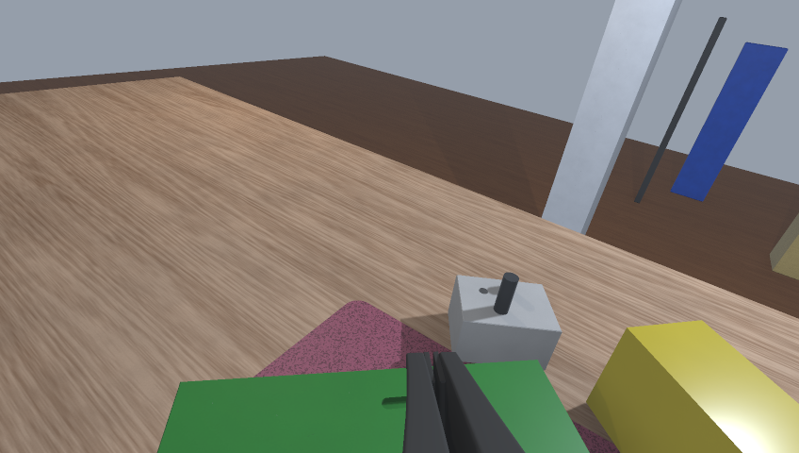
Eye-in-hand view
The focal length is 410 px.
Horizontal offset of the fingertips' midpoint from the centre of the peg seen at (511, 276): 0.165 m
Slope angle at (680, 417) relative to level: 90°
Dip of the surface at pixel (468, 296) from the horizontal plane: 0°
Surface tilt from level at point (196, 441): 0°
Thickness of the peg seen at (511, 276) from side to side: 0.010 m
